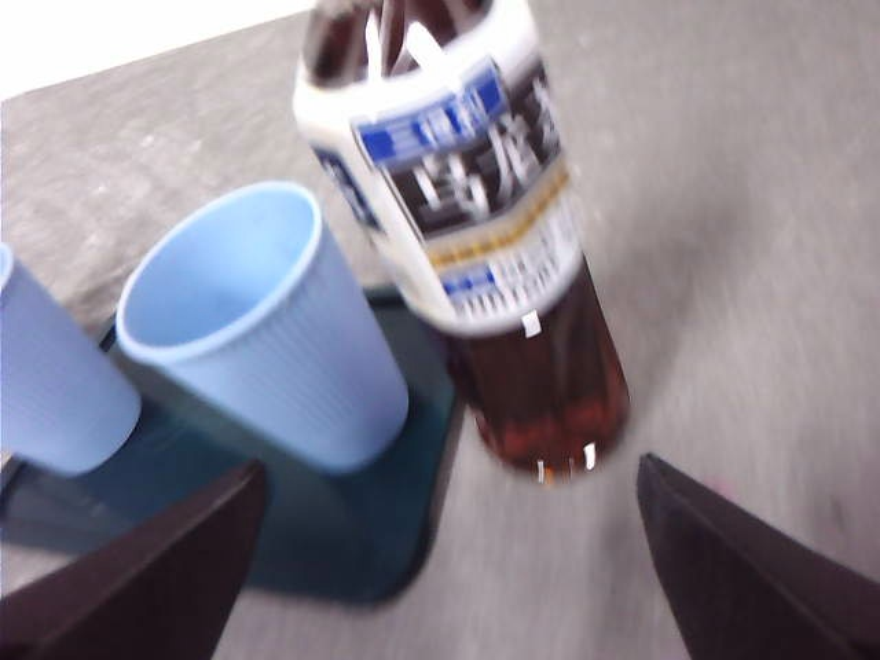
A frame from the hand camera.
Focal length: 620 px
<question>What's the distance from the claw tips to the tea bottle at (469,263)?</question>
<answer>I estimate 5.3cm.</answer>
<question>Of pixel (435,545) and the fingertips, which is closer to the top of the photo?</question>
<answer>The fingertips are closer to the top edge than pixel (435,545).</answer>
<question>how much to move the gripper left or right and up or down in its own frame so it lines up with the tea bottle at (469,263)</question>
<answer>It's 0.4cm to the right and 3.3cm up.</answer>
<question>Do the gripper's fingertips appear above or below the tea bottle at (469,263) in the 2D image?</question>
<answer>In the 2D image, the gripper's fingertips are below the tea bottle at (469,263).</answer>
